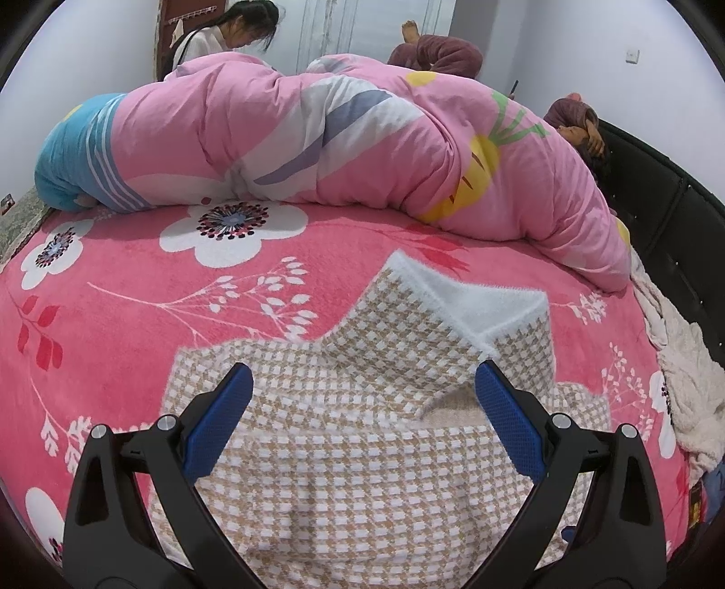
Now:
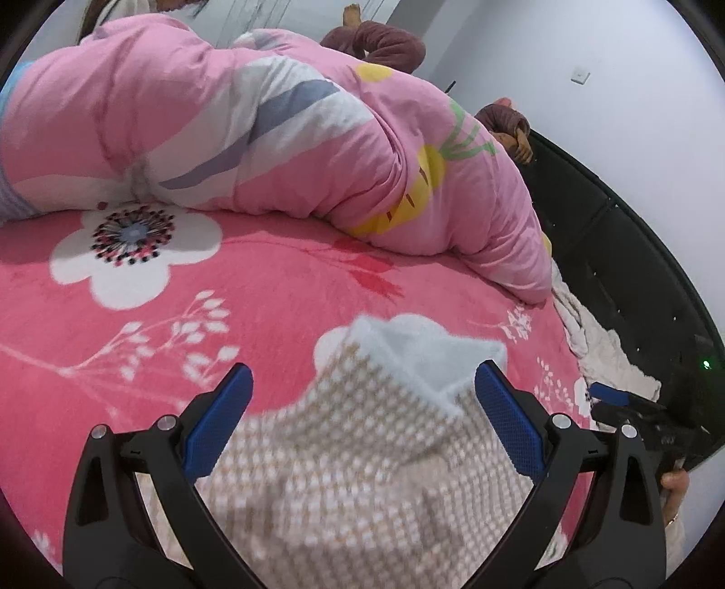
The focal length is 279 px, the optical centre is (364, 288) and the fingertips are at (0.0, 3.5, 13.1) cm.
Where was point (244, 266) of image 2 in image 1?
[324, 241]
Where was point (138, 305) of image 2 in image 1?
[232, 265]
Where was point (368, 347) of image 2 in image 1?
[399, 272]
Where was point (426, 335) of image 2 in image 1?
[473, 289]
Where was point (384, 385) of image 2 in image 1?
[415, 309]
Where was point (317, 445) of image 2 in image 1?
[354, 365]
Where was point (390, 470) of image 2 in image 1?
[421, 405]
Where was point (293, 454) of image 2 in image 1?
[334, 373]
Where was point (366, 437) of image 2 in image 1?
[398, 362]
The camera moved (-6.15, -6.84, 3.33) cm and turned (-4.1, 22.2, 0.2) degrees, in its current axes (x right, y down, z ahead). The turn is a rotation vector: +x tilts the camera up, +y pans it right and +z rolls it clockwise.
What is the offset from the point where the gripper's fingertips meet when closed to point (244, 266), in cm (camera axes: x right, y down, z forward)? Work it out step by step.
Same point in image 1: (324, 241)
Lens distortion: small
Without the rotation = (324, 241) rotated by (4.1, -22.2, -0.2) degrees = (198, 212)
Parallax in y = 212 - 266 = -54 px
Pixels from centre = 212 - 288 = -76 px
Depth = (focal length * move down - pixels from centre * move ahead) / parallax = (279 * (-6.84) - (-76) * 3.33) / (-54) = (-1908.36 - (-253.08)) / (-54) = -1655.28 / (-54) = 30.7 cm
Right of the camera ≈ -14.2 cm
Down from the camera ≈ -2.6 cm
Offset = (right, down, depth) - fingertips = (-14.2, -2.6, 30.7) - (0.0, 3.5, 13.1) = (-14.2, -6.1, 17.6) cm
Between the fingers? no
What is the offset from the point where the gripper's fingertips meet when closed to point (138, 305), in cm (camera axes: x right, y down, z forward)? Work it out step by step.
Same point in image 1: (232, 265)
Lens distortion: too large to triangulate
Depth ≈ 21.6 cm
Right of the camera ≈ -23.2 cm
Down from the camera ≈ 1.7 cm
Offset = (right, down, depth) - fingertips = (-23.2, 1.7, 21.6) - (0.0, 3.5, 13.1) = (-23.2, -1.8, 8.5) cm
Between the fingers? no
